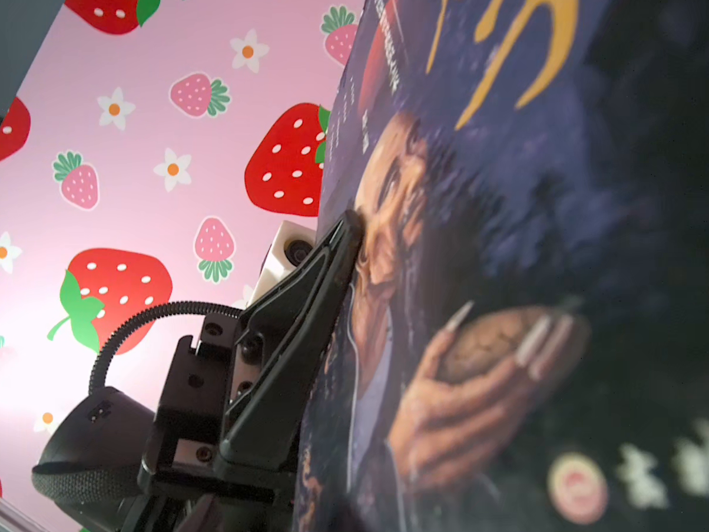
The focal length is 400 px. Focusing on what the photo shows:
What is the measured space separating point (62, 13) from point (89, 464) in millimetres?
755

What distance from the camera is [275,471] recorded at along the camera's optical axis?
0.424 feet

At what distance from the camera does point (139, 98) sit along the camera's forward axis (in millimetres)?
641

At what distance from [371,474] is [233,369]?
0.090 meters

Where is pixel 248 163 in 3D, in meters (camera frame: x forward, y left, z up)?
(0.647, 0.175, 0.155)

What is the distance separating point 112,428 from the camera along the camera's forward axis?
18.7 centimetres

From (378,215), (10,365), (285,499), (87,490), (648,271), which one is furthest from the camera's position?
(10,365)

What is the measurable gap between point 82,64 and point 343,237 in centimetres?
74.6

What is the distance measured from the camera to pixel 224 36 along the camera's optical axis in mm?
652

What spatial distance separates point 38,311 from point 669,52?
810mm

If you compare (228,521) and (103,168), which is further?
(103,168)

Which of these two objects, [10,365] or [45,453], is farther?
[10,365]

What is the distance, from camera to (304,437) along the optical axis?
0.389 ft

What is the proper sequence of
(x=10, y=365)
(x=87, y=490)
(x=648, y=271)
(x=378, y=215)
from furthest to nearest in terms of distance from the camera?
(x=10, y=365) > (x=87, y=490) > (x=378, y=215) > (x=648, y=271)

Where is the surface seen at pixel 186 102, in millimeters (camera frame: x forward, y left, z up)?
(645, 277, 250)

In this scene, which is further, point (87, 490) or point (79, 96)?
point (79, 96)

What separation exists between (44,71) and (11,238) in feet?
0.871

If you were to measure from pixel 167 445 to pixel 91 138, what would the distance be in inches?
26.47

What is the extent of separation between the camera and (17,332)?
0.617 meters

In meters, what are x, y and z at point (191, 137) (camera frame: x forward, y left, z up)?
(0.643, 0.269, 0.196)

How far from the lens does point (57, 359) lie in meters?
0.619

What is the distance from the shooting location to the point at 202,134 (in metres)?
0.644

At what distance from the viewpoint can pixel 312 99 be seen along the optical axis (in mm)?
655
